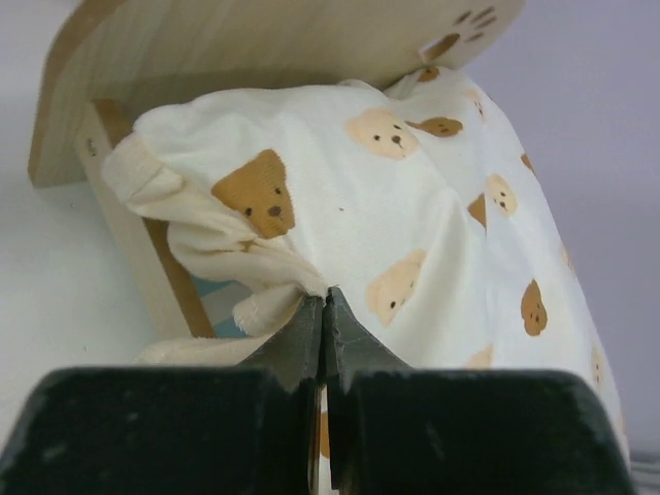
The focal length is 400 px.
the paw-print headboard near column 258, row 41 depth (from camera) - 22 cm.
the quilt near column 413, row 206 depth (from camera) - 20 cm.
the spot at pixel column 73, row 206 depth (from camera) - 30 cm.
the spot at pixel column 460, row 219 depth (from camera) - 21 cm.
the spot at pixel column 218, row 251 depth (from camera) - 16 cm.
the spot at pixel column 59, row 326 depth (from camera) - 27 cm.
